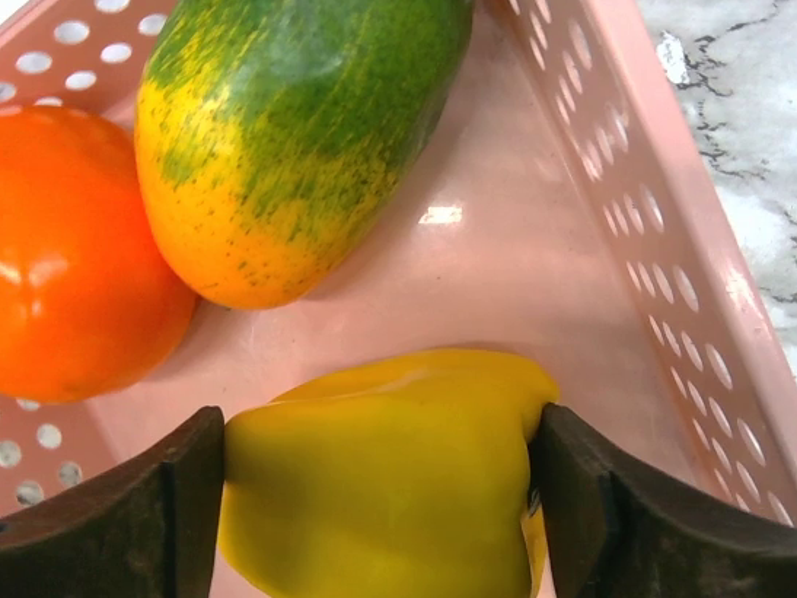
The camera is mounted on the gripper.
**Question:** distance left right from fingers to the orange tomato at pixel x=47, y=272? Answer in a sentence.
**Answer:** Relative to the jaws, the side-to-side position of the orange tomato at pixel x=47, y=272 is 89 millimeters to the left.

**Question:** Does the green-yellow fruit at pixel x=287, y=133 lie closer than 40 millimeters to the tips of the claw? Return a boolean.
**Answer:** False

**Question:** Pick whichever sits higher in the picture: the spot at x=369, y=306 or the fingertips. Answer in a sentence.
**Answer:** The spot at x=369, y=306 is higher in the picture.

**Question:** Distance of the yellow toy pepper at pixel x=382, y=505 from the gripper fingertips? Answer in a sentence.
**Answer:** Right now, the yellow toy pepper at pixel x=382, y=505 is 40 millimeters from the gripper tips.

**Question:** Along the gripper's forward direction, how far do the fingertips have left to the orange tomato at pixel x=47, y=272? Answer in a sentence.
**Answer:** Along where the gripper points, the separation between its tips and the orange tomato at pixel x=47, y=272 is 31 millimeters.

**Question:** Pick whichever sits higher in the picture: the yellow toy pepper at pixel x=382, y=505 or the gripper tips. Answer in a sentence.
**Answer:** In the picture, the gripper tips appear higher than the yellow toy pepper at pixel x=382, y=505.

